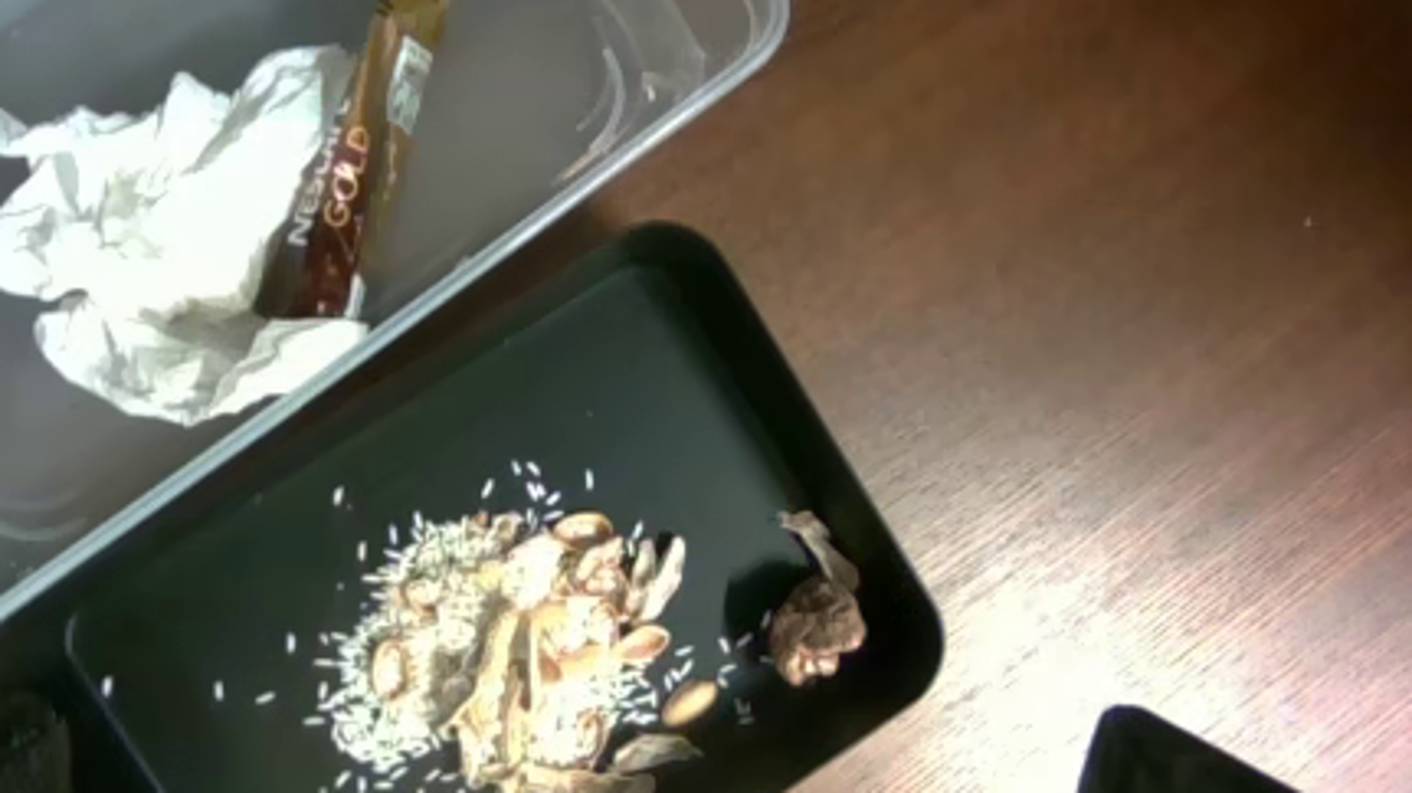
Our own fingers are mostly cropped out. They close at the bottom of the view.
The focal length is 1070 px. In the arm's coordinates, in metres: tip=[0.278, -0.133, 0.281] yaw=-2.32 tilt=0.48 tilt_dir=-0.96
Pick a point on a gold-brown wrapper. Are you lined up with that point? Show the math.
Gold-brown wrapper: at (355, 172)
Spot straight below the gripper: (483, 499)
Offset right in the image ~ -0.042 m
Offset up in the image ~ 0.107 m
Image right, in the arm's axes = (cos(yaw), sin(yaw)) = (cos(-2.32), sin(-2.32)) = (-0.681, -0.732)
Image up, in the arm's axes = (-sin(yaw), cos(yaw)) = (0.732, -0.681)
Move = offset right * image right + offset up * image up = -0.042 * (-0.681, -0.732) + 0.107 * (0.732, -0.681) = (0.107, -0.042) m
New position = tip + move = (0.278, -0.133) + (0.107, -0.042) = (0.385, -0.175) m
Distance to move = sqrt(0.107**2 + (-0.042)**2) = 0.115 m
Lined up (within 0.02 m)? 0.115 >= 0.02, so no
